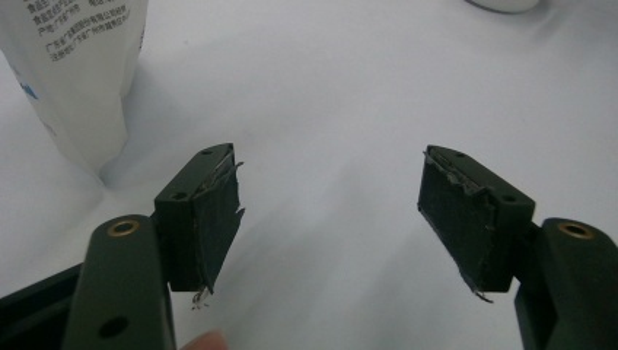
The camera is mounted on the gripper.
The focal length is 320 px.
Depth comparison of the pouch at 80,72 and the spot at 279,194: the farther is the spot at 279,194.
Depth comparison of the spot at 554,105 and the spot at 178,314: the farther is the spot at 554,105.
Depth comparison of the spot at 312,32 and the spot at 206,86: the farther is the spot at 312,32.
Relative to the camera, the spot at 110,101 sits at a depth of 0.117m.
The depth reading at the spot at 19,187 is 0.124m.
